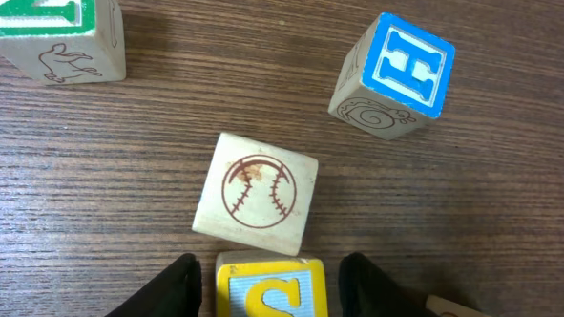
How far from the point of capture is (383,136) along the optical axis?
0.421ft

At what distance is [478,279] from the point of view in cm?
13.0

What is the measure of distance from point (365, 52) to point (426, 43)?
0.073ft

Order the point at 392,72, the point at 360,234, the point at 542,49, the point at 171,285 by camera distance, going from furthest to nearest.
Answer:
the point at 542,49, the point at 360,234, the point at 392,72, the point at 171,285

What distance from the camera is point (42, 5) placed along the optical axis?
0.277 ft

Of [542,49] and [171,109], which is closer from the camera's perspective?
[171,109]

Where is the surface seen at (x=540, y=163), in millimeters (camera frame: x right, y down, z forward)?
(124, 3, 149)

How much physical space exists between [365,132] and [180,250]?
86mm

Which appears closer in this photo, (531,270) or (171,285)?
(171,285)

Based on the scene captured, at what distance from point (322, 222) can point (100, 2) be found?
4.10 inches

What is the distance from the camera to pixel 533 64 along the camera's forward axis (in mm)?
161

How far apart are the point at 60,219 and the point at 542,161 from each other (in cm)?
20.7

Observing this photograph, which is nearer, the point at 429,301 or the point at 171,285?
the point at 171,285

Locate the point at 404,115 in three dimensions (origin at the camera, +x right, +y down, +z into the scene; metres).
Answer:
(0.042, -0.015, 0.107)

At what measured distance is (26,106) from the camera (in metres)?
0.107

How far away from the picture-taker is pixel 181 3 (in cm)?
12.5

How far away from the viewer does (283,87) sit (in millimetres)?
127

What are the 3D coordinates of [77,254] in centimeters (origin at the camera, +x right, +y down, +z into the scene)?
(-6.9, 3.2, 10.2)

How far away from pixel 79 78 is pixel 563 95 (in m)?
0.222

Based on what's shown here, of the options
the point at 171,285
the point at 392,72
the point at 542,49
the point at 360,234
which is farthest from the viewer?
the point at 542,49

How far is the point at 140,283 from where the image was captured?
0.104 metres

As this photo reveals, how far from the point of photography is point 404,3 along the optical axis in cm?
15.0

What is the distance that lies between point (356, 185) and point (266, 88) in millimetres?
54
